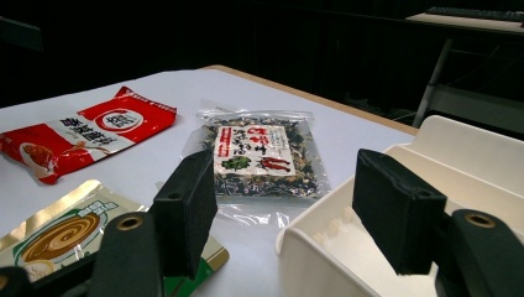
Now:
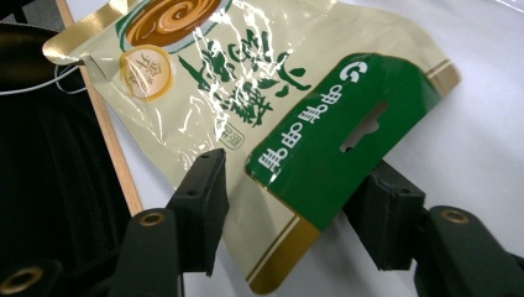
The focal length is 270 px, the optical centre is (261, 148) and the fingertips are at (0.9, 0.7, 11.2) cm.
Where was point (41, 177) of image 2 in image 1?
out of view
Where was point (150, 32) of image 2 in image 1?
[41, 251]
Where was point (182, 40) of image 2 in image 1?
[65, 253]
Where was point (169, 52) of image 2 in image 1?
[55, 262]
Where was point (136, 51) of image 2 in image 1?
[28, 265]
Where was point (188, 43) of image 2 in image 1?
[70, 255]
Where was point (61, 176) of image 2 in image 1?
out of view
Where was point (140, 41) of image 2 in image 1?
[32, 258]
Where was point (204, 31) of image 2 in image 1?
[83, 246]
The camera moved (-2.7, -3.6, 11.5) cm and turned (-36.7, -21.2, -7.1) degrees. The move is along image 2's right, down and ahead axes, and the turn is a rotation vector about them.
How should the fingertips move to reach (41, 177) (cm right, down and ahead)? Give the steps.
Match in image 1: out of view, so can't triangulate
Depth ≈ 17.3 cm
Right of the camera ≈ -14.3 cm
Down from the camera ≈ 1.9 cm
Offset = (right, down, depth) - fingertips = (-14.3, 1.9, 17.3) - (0.9, 0.7, 11.2) = (-15.2, 1.2, 6.1) cm
Between the fingers? no
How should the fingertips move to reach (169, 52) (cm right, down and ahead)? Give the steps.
Match in image 1: (55, 262)
Lens distortion: small, but the shift is too small to rely on once the turn is undone
Depth ≈ 13.6 cm
Right of the camera = (x - centre x) * depth / focal length = (169 - 261) * 13.6 / 270 = -4.6 cm
Down from the camera = (y - centre y) * depth / focal length = (52 - 148) * 13.6 / 270 = -4.8 cm
Offset = (right, down, depth) - fingertips = (-4.6, -4.8, 13.6) - (0.9, 0.7, 11.2) = (-5.5, -5.5, 2.4) cm
Between the fingers? no
